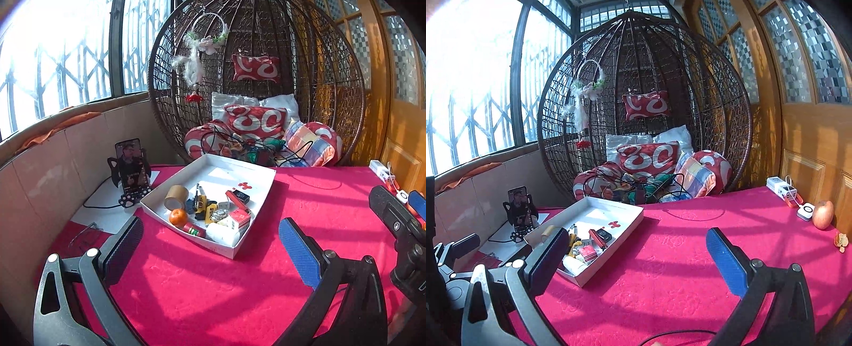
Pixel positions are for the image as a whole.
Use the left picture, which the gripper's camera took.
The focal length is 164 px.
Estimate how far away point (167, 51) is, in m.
0.566
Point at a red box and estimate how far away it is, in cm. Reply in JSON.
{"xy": [239, 218], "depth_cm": 29.3}
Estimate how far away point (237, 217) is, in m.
0.298
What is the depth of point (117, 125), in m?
0.563
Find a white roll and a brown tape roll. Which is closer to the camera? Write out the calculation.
White roll: at (222, 234), depth: about 28.1 cm
Brown tape roll: at (176, 196), depth: about 36.2 cm
Comparison: 28.1 < 36.2
Closer to the camera: white roll
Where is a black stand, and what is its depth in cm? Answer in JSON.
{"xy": [127, 200], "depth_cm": 37.2}
